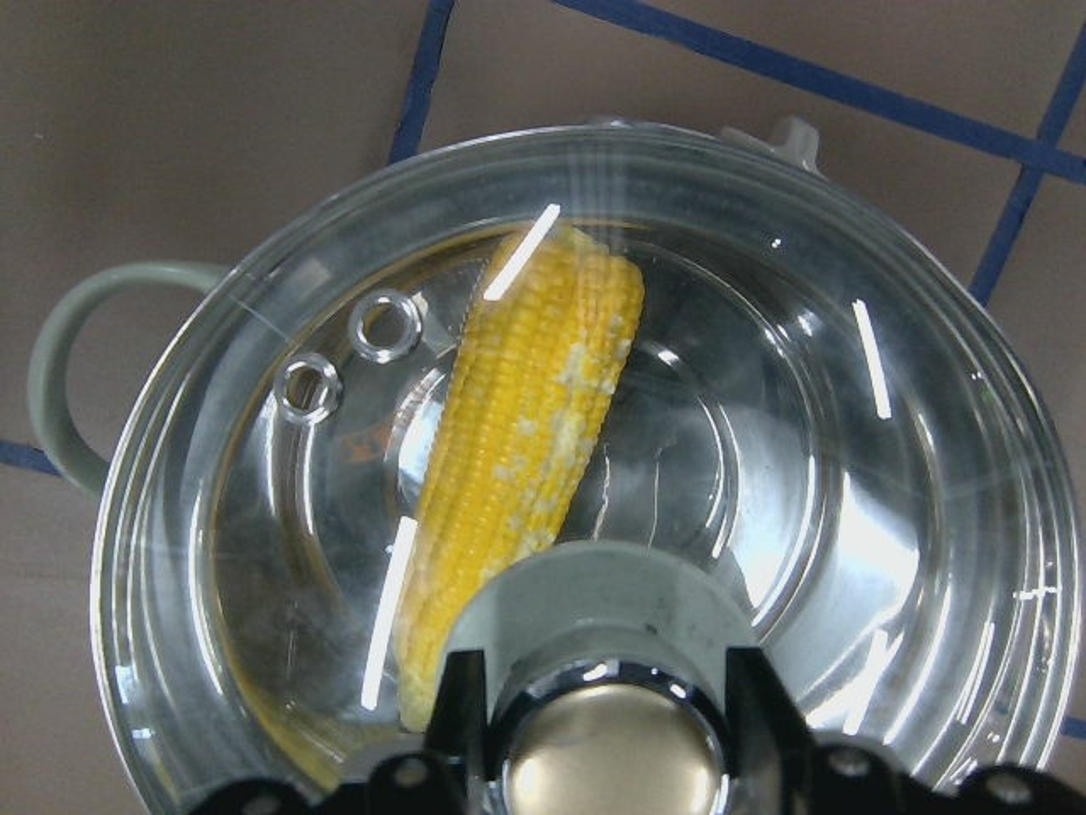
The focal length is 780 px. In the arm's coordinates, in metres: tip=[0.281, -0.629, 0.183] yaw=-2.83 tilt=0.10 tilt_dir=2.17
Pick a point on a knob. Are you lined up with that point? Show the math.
Knob: at (603, 768)
Spot straight below the gripper: (606, 697)
Error right in the image ≈ -0.002 m
Error up in the image ≈ 0.001 m
Image right, in the arm's axes = (cos(yaw), sin(yaw)) = (cos(-2.83), sin(-2.83)) = (-0.952, -0.307)
Image up, in the arm's axes = (-sin(yaw), cos(yaw)) = (0.307, -0.952)
Move = error right * image right + error up * image up = -0.002 * (-0.952, -0.307) + 0.001 * (0.307, -0.952) = (0.002, 0.000) m
Goal = tip + move = (0.281, -0.629) + (0.002, 0.000) = (0.283, -0.629) m
Distance to move = sqrt(0.002^2 + 0.000^2) = 0.002 m
Lined up (within 0.02 m)? 0.002 < 0.02, so yes
